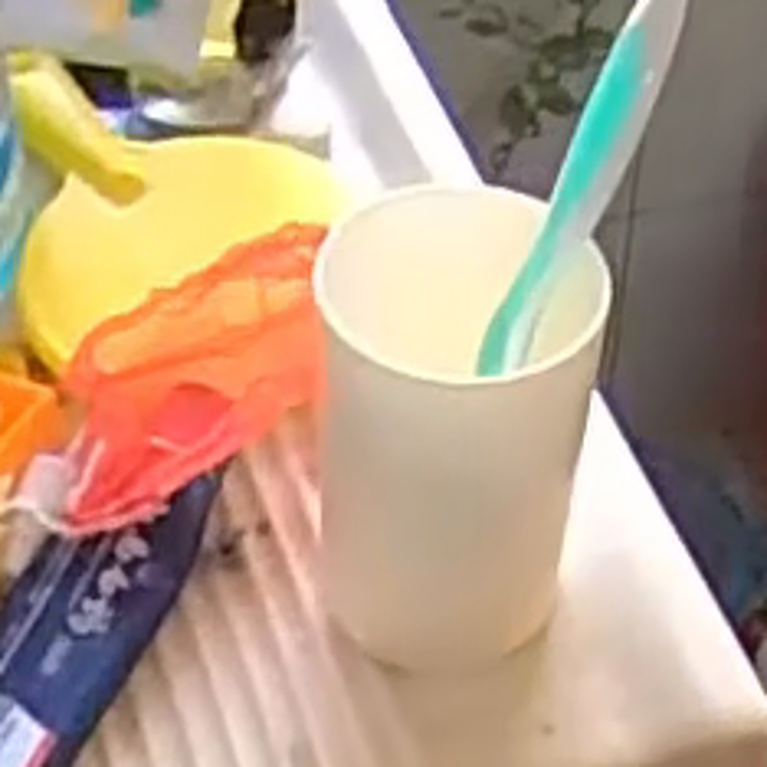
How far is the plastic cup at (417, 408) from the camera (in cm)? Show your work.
Opposite edges: (460, 187), (460, 671)
Physical span ~ 12.6 cm
Apparent span = 671 - 187 = 484 px
Focal length ~ 1850 px
Depth = focal length * physical span / apparent span = 1850 * 12.6 / 484 = 48.2 cm
